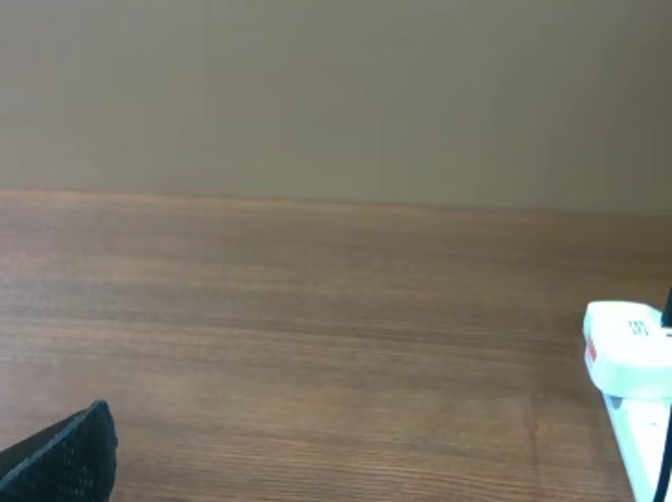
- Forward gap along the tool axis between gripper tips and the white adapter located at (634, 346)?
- 21 cm
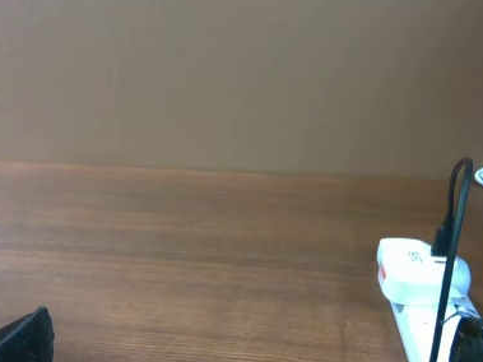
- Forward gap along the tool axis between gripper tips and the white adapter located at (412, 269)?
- 21 cm
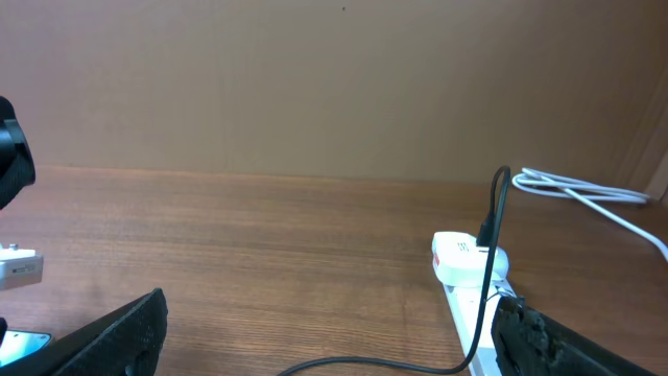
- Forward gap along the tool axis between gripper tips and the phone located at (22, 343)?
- 14 cm
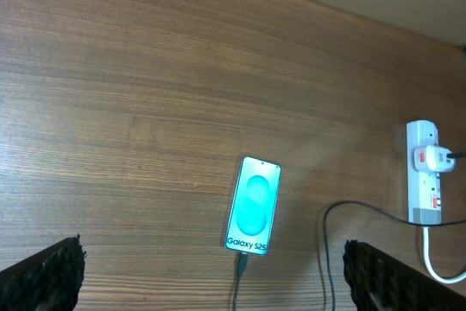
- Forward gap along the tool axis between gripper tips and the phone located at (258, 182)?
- 31 cm
